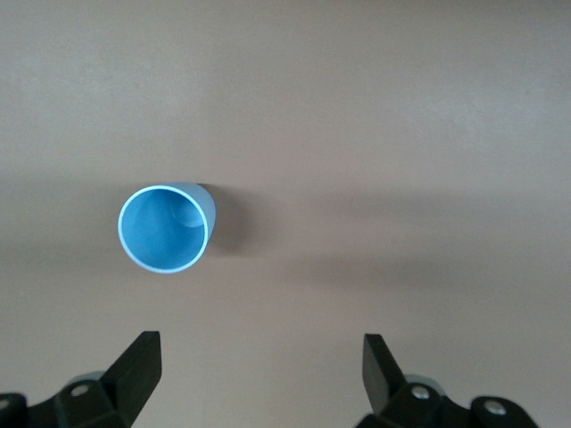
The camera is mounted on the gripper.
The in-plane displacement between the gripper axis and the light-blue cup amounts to 123mm to the left and 23mm up.
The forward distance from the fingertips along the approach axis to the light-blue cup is 225mm.
